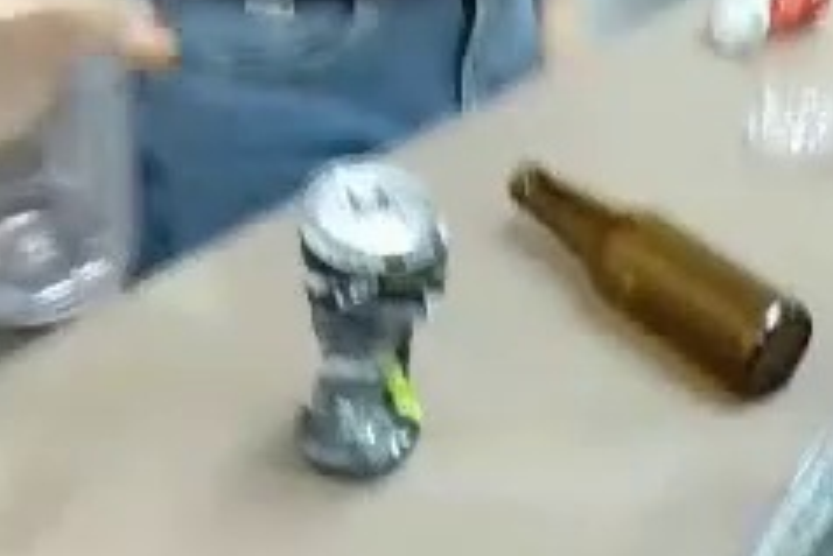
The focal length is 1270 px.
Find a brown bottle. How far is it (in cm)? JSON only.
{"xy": [747, 337], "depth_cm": 59.4}
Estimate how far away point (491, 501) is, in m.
0.549
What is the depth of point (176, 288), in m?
0.647
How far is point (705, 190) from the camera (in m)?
0.780
